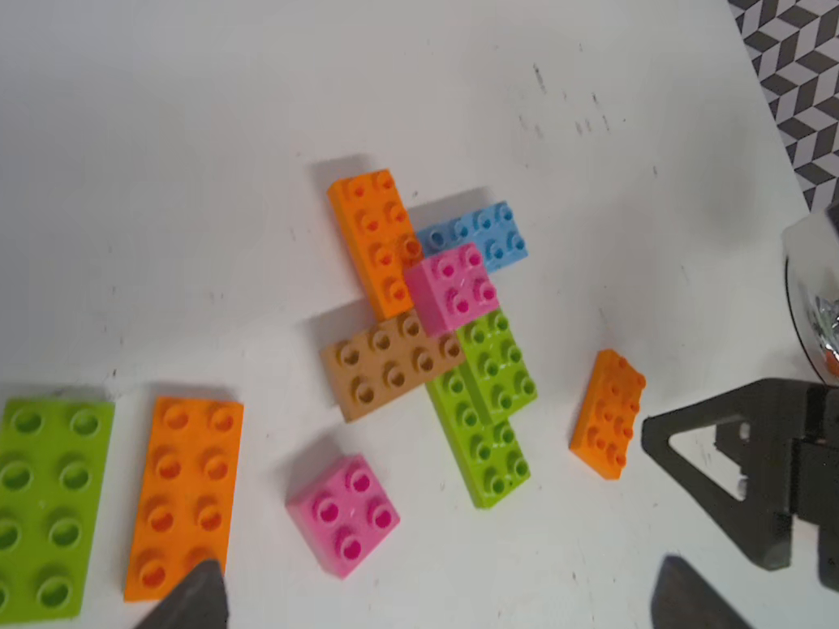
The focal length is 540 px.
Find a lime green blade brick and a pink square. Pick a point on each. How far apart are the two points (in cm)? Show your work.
Lime green blade brick: at (28, 562), depth ≈ 17.1 cm
Pink square: at (342, 512), depth ≈ 21.3 cm
Offset in the image plane ≈ 9.4 cm
Depth offset = 21.3 - 17.1 = 4.2 cm
Distance = sqrt(offset in the image plane^2 + depth offset^2) = sqrt(9.4^2 + 4.2^2) = 10.3 cm
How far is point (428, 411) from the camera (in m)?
0.265
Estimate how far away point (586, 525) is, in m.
0.294
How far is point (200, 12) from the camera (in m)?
0.261
